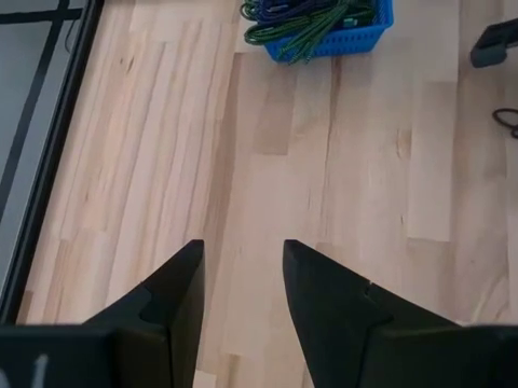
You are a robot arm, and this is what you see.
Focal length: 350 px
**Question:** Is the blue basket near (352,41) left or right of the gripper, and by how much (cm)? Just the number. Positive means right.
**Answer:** +15.2

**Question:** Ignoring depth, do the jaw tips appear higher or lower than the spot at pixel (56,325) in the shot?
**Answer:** higher

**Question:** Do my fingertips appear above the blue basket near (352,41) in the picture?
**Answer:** no

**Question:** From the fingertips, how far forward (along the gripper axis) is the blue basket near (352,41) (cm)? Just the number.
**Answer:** 35.5

